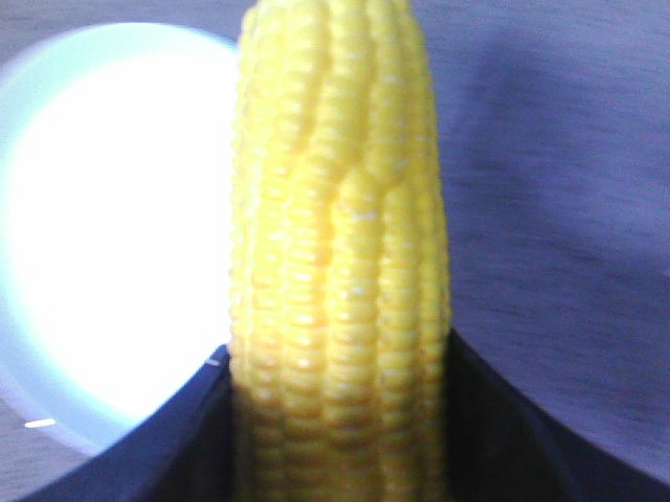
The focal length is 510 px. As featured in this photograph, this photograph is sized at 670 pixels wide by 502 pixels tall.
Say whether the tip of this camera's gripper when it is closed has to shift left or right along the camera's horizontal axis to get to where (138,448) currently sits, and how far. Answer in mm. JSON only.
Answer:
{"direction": "left", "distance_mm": 29}

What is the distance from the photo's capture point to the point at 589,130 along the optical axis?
0.700ft

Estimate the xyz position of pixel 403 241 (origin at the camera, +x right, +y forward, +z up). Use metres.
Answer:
(0.013, 0.090, 0.000)

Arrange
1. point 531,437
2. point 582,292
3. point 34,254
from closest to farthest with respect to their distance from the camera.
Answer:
1. point 531,437
2. point 582,292
3. point 34,254

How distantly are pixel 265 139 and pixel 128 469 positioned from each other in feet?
0.180

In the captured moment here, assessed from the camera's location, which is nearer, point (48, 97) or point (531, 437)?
point (531, 437)

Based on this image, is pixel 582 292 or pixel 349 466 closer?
pixel 349 466

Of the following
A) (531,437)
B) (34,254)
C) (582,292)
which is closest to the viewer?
(531,437)

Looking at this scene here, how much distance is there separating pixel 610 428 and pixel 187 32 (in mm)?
237

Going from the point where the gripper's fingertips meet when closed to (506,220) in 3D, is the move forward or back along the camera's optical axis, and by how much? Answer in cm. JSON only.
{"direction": "forward", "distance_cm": 10.1}

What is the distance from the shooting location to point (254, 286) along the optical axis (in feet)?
0.296

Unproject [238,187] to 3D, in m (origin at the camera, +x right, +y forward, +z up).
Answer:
(-0.017, 0.096, 0.010)

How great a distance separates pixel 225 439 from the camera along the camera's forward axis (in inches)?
3.00

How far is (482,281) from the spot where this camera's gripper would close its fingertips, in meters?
0.119

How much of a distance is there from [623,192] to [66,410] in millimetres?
253

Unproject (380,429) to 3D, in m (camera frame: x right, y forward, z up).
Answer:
(0.008, 0.086, -0.032)

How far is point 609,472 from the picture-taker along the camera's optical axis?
0.066m

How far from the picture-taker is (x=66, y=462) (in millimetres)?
242

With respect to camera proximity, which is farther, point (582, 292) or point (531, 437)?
point (582, 292)

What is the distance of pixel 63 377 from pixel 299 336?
192 millimetres

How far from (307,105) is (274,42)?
0.049 feet

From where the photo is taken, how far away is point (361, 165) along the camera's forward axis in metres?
0.089

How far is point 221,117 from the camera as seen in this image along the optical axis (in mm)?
228

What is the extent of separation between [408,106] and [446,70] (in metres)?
0.140

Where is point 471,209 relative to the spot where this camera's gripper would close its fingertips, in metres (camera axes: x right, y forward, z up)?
(0.056, 0.102, 0.044)

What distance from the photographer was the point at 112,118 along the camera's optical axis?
9.17 inches

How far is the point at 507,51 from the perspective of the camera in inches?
8.56
